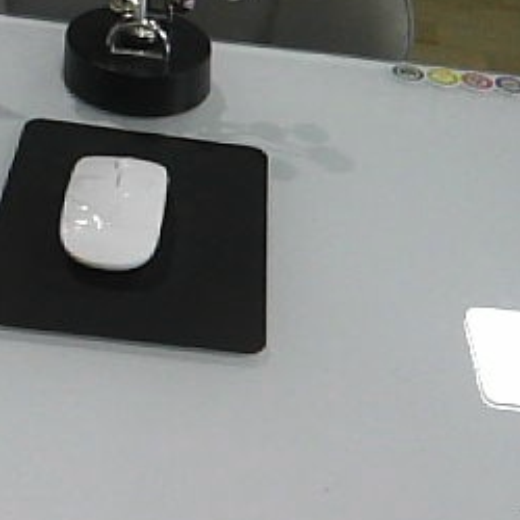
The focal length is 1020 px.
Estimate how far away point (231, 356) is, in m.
0.554
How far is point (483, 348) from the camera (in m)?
0.587
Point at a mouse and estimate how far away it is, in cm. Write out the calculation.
Pixel: (111, 221)
Endpoints: (62, 203), (161, 221)
Size in the image = √((161 - 62)² + (221 - 203)²) = 101 px
Actual size ≈ 5.8 cm
Depth = focal length · actual size / size in the image = 1020 · 5.8 / 101 = 58.6 cm
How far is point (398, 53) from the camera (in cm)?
84.1
